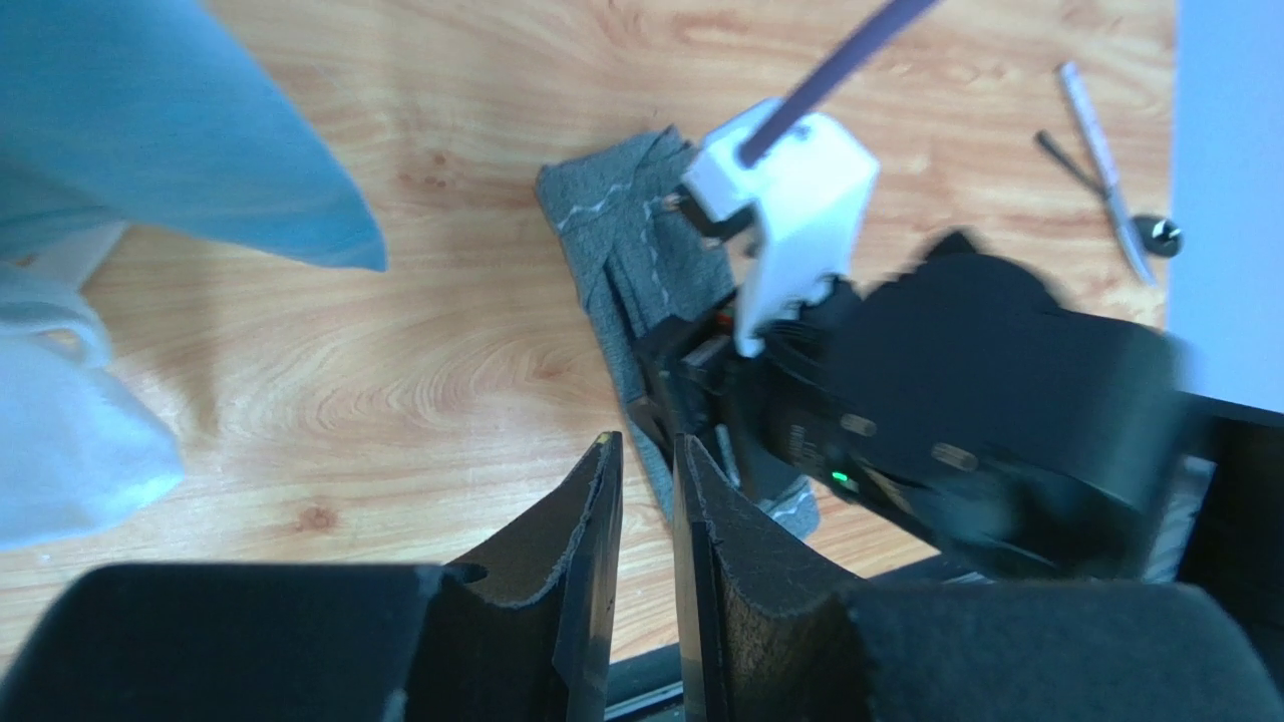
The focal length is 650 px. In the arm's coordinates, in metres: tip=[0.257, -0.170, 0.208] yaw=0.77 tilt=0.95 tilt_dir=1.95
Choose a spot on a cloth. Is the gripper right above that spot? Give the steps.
Cloth: pixel (648, 274)
Where the gripper would land: (464, 395)
Gap right in the picture ≈ 0.090 m
Gap up in the picture ≈ 0.063 m
Picture right, in the arm's axes = (cos(yaw), sin(yaw)) = (cos(0.77), sin(0.77)) = (0.718, 0.696)
Picture up, in the arm's axes = (-sin(yaw), cos(yaw)) = (-0.696, 0.718)
Move = gap right · picture right + gap up · picture up = 0.090 · (0.718, 0.696) + 0.063 · (-0.696, 0.718) = (0.021, 0.108) m
Goal = tip + move = (0.257, -0.170) + (0.021, 0.108) = (0.278, -0.062) m
Distance to move = √(0.021² + 0.108²) = 0.110 m
Lined up (within 0.02 m)? 0.110 ≥ 0.02, so no
